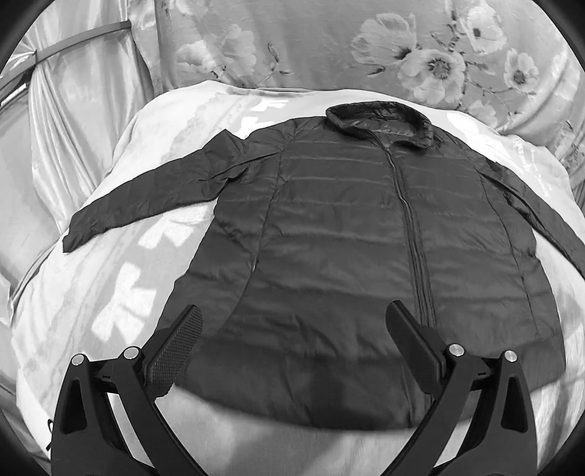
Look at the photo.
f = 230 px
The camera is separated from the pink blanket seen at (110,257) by 27 cm.
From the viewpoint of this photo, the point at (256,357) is 15 cm away.
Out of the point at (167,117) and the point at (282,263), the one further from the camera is the point at (167,117).
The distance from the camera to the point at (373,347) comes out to 15 cm.
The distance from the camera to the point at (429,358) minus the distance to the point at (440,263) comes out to -14 cm.
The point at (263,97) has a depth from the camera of 57 cm.
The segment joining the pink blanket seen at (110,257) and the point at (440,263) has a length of 45 cm.
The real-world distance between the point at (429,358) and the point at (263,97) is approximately 70 cm.
